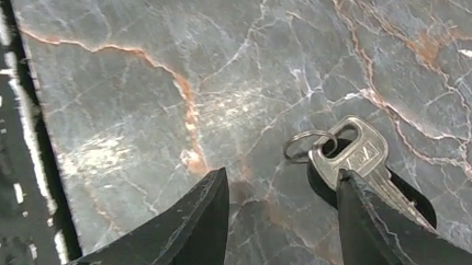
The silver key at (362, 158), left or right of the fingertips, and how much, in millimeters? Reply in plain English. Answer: I need to move sideways to line up with the silver key at (362, 158), and the move is 26 mm right.
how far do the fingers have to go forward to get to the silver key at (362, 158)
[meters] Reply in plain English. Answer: In the gripper's forward direction, the gap from the tips to the silver key at (362, 158) measures 0.010 m.
